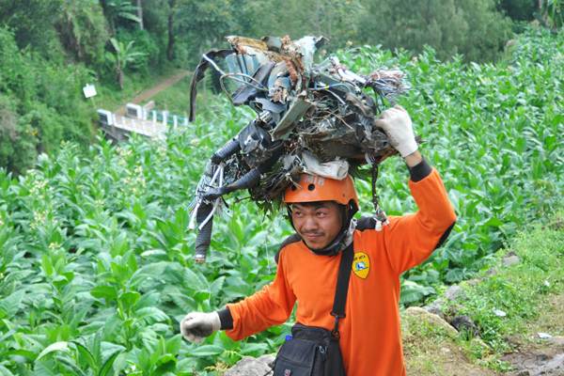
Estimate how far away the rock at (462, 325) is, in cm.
541.0
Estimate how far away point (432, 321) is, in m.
5.367
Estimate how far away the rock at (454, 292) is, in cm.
594.5
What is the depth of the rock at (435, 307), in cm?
577.0
